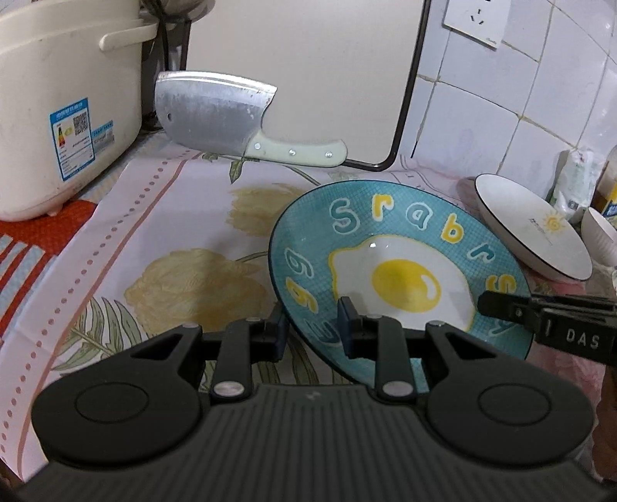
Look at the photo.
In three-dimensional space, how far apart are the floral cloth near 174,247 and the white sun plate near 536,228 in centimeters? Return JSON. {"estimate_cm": 45.2}
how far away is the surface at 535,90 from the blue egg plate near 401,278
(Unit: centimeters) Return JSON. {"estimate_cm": 37.7}
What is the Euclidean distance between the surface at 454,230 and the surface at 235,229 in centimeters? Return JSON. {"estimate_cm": 19.6}
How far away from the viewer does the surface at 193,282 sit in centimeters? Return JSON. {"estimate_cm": 18.5}
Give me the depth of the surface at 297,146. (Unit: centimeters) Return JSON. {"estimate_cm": 32.0}
